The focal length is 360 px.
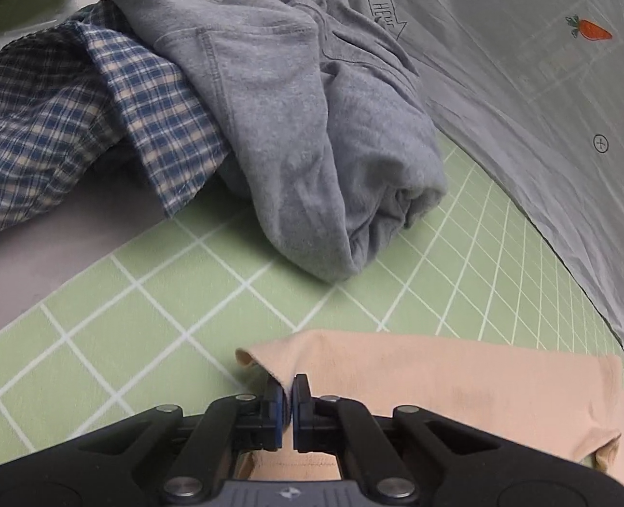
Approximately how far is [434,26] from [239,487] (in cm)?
62.5

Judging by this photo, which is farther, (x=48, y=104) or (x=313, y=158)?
(x=313, y=158)

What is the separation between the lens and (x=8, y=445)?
9.4 cm

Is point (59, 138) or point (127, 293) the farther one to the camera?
point (127, 293)

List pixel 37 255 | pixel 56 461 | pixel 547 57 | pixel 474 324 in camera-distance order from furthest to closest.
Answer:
pixel 547 57
pixel 474 324
pixel 37 255
pixel 56 461

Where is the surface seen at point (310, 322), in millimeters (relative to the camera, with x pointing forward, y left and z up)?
(204, 1, -39)

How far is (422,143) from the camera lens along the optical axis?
22.5 centimetres

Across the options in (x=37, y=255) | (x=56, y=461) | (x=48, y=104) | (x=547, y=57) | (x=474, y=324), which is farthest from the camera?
(x=547, y=57)

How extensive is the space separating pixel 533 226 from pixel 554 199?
6.7 cm

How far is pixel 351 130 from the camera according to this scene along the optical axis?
0.21 meters

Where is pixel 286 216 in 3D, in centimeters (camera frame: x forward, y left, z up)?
(20.3, 1.4, 2.1)

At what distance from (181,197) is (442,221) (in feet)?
0.88

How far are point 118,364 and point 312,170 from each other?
0.14 meters

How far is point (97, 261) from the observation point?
0.17 m

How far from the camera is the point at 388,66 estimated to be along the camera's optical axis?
10.74 inches

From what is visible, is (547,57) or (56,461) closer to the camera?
(56,461)

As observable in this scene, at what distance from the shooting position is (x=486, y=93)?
1.599 feet

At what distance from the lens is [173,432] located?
3.07 inches

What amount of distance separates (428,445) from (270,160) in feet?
0.51

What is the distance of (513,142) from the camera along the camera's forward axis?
49.6 centimetres

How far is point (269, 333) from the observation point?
0.19m

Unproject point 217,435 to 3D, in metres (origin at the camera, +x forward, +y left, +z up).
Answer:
(0.075, 0.022, -0.042)

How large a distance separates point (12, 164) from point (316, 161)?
164mm
